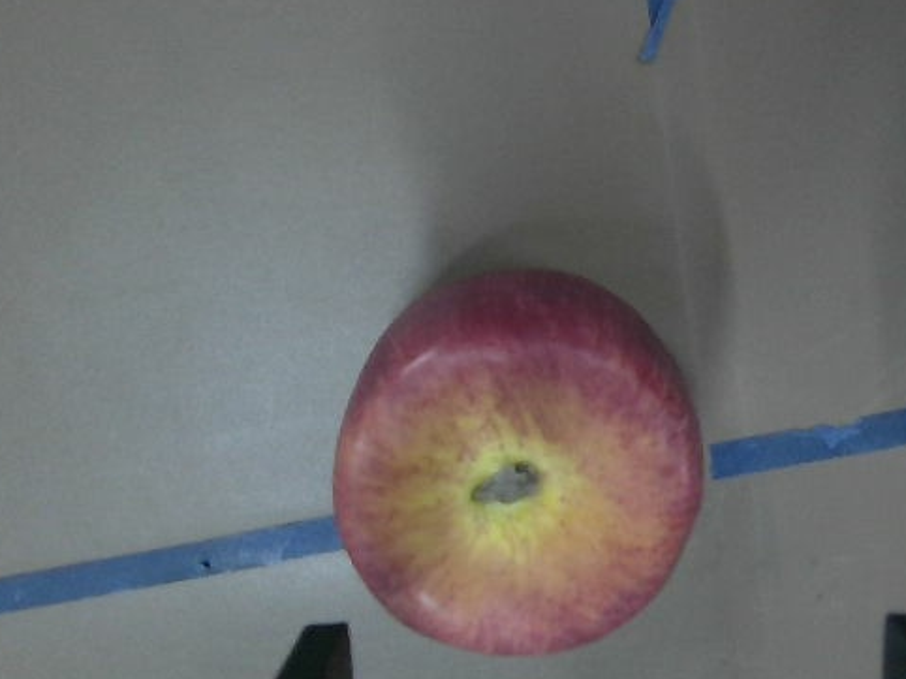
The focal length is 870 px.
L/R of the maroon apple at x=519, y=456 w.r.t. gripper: left
